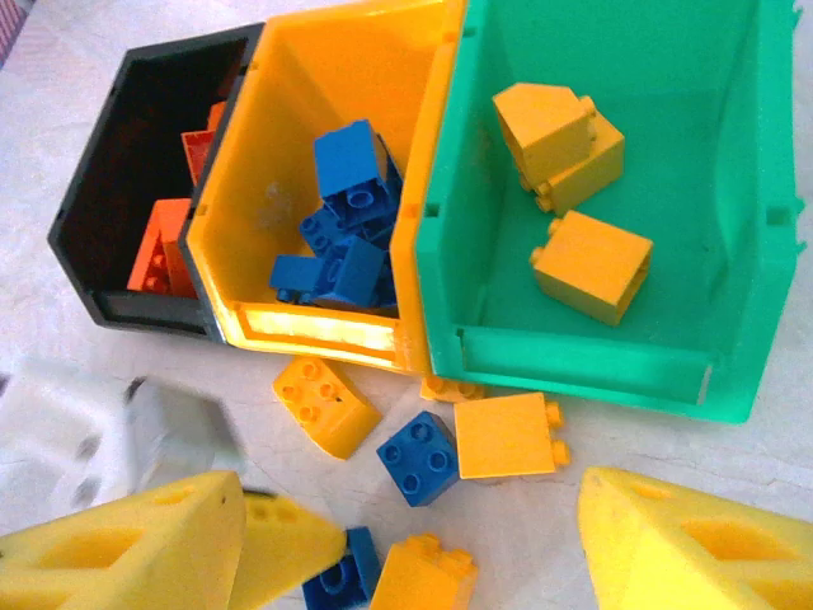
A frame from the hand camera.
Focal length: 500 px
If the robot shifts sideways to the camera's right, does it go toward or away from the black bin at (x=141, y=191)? Away from
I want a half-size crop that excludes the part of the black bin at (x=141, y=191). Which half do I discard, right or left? Left
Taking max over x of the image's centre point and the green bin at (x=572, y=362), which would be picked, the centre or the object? The object
